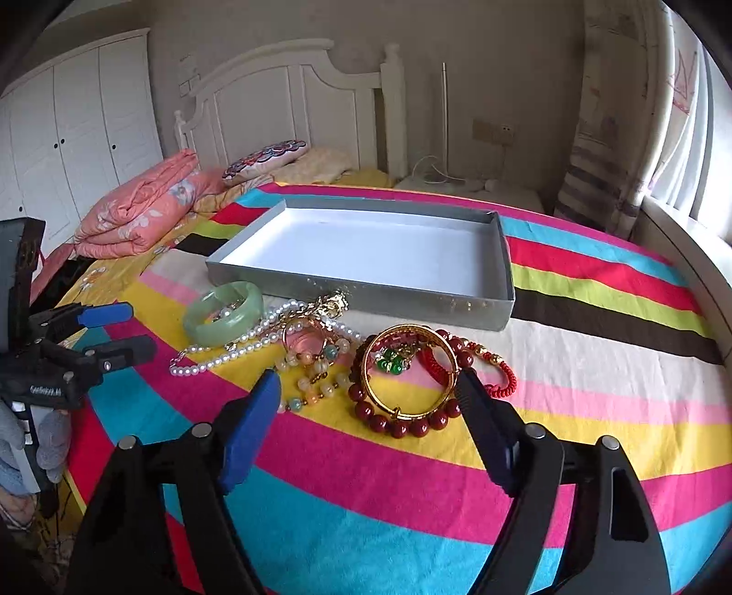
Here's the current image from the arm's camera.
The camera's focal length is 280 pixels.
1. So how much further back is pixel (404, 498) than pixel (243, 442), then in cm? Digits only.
5.0
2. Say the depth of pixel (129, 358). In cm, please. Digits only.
12.5
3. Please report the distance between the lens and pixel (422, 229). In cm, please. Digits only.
33.4
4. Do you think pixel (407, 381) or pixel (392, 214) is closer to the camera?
pixel (407, 381)
